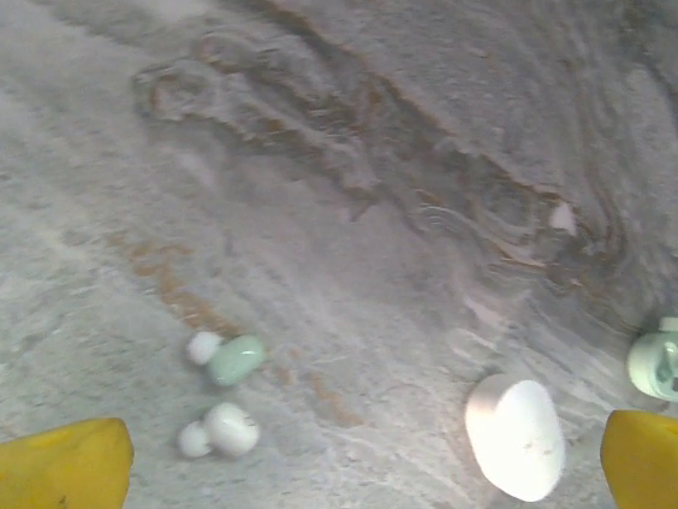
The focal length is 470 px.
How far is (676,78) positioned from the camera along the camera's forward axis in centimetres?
32.0

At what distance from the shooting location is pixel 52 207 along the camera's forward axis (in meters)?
0.161

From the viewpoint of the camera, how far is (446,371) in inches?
8.90

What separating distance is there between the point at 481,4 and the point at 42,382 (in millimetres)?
261

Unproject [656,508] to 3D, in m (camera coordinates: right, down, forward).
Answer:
(0.053, 0.042, 0.074)

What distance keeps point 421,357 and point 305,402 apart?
0.195 feet

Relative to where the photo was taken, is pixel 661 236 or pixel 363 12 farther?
pixel 661 236

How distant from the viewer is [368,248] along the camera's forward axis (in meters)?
0.211

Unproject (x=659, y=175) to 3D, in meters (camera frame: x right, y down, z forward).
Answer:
(0.215, -0.053, 0.306)

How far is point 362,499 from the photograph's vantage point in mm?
204

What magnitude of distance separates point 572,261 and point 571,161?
5.8 cm

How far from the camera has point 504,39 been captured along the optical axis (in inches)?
9.91

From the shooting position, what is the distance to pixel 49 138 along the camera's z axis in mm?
162

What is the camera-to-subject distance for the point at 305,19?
0.203 meters

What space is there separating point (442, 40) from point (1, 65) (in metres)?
0.185

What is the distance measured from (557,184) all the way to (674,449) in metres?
0.219

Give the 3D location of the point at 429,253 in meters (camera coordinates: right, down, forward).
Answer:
(0.043, 0.000, 0.225)

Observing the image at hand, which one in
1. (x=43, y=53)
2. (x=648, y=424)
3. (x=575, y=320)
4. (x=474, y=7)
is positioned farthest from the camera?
(x=575, y=320)

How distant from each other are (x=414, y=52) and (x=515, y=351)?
0.160m

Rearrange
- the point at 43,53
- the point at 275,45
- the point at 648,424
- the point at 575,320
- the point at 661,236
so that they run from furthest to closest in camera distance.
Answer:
1. the point at 661,236
2. the point at 575,320
3. the point at 275,45
4. the point at 43,53
5. the point at 648,424

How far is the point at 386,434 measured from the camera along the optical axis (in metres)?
0.210

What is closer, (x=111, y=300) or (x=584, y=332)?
(x=111, y=300)

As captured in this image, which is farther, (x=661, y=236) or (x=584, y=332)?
(x=661, y=236)
